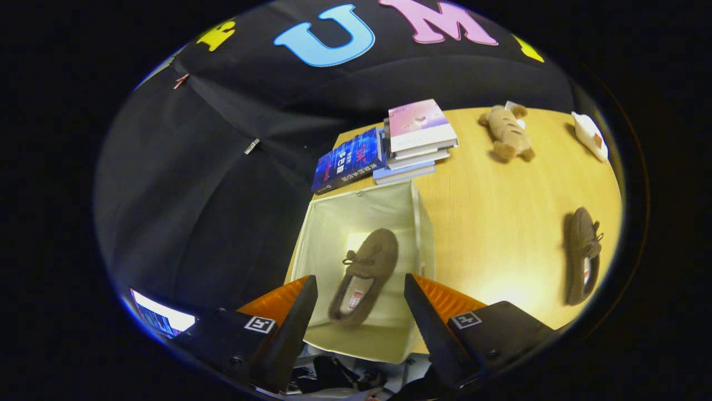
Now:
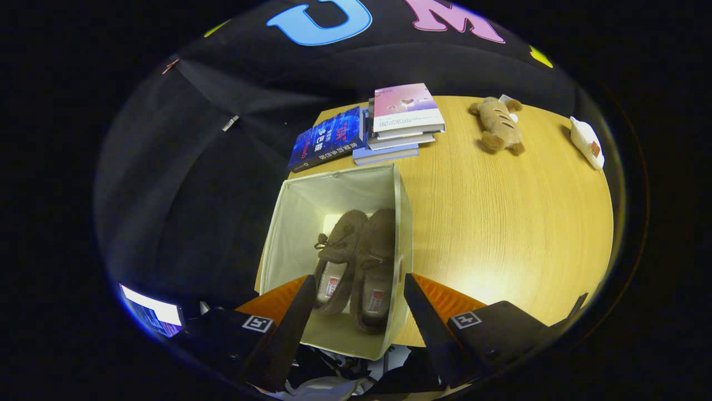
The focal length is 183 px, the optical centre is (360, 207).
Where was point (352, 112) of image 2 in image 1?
[369, 133]
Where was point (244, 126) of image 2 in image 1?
[265, 149]
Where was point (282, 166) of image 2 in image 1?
[305, 189]
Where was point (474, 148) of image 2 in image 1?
[488, 159]
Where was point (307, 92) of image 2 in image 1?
[324, 114]
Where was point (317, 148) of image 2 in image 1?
[339, 170]
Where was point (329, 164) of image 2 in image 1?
[351, 185]
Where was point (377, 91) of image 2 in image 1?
[390, 111]
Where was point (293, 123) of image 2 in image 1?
[313, 146]
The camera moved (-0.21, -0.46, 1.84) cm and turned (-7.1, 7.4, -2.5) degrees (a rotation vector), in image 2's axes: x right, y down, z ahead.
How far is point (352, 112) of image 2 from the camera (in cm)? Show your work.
In image 1: (369, 133)
Lens distortion: too large to triangulate
Depth ≈ 47.8 cm
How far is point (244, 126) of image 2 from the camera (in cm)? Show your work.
In image 1: (265, 149)
Lens distortion: too large to triangulate
Depth ≈ 75.8 cm
